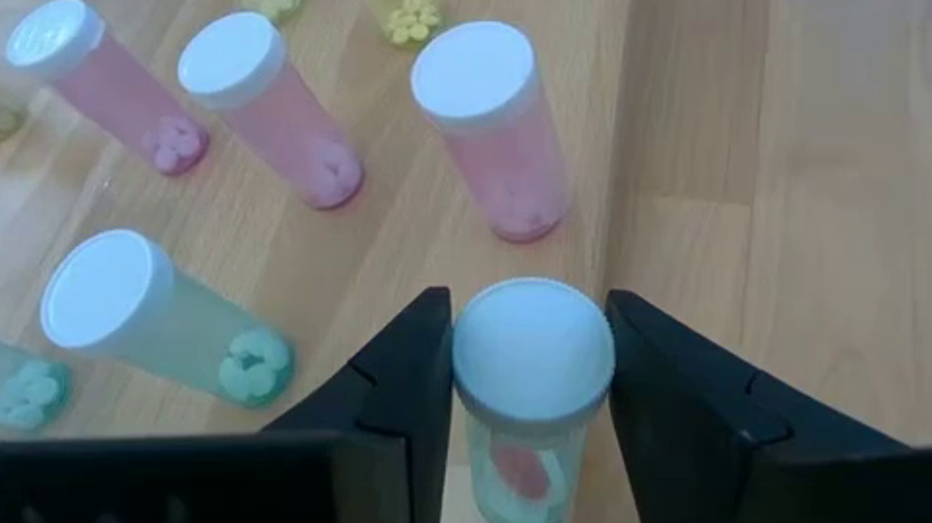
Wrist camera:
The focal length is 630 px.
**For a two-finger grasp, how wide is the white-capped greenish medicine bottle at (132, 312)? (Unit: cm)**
2.4 centimetres.

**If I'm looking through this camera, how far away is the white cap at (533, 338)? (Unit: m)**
0.103 metres.

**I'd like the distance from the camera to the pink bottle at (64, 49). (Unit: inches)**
6.9 inches.

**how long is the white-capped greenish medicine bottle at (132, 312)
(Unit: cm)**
6.5 centimetres.

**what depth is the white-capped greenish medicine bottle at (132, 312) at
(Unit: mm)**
126 millimetres.

